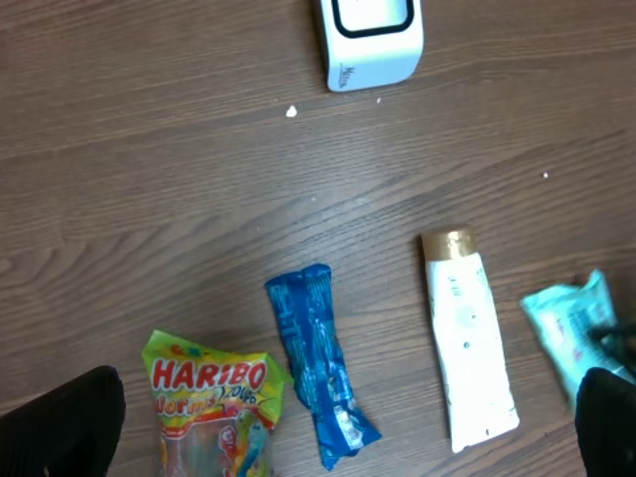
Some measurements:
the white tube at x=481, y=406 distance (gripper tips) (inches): 14.4
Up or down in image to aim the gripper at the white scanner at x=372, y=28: up
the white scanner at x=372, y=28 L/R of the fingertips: right
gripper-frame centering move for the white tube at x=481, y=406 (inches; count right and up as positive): 5.2, -9.9
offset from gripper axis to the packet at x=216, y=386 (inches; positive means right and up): -4.2, -7.7
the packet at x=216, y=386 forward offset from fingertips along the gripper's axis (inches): 7.7
